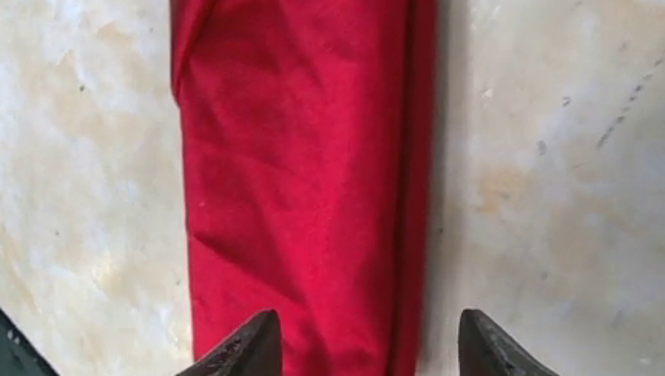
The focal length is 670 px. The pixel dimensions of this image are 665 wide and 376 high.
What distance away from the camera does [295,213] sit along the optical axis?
0.596ft

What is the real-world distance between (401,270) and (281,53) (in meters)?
0.06

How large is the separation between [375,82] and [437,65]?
0.060 ft

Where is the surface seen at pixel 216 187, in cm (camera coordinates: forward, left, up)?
(20.2, 3.4, 0.0)

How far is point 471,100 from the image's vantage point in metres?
0.16

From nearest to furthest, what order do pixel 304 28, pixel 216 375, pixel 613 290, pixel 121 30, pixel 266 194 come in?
pixel 216 375, pixel 613 290, pixel 304 28, pixel 266 194, pixel 121 30

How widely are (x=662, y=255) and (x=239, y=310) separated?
11.9cm

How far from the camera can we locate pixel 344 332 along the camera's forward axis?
169mm

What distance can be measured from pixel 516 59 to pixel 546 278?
0.05m

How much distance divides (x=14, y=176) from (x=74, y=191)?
0.05 meters

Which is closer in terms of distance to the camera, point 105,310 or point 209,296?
point 209,296

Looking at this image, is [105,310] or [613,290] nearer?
[613,290]

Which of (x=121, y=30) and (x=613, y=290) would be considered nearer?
(x=613, y=290)

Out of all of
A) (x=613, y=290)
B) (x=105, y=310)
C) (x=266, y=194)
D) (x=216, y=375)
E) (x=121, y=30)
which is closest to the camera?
(x=216, y=375)

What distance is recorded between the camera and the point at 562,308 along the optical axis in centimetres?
15.4

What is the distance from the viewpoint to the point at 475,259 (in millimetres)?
167

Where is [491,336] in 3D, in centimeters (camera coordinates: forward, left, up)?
(11.9, -2.9, -2.7)

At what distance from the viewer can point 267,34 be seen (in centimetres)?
17.8

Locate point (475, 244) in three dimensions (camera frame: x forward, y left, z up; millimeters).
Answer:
(166, -36, -14)

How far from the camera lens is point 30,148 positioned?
303mm

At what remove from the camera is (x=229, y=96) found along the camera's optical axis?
191 mm

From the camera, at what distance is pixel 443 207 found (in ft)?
0.56
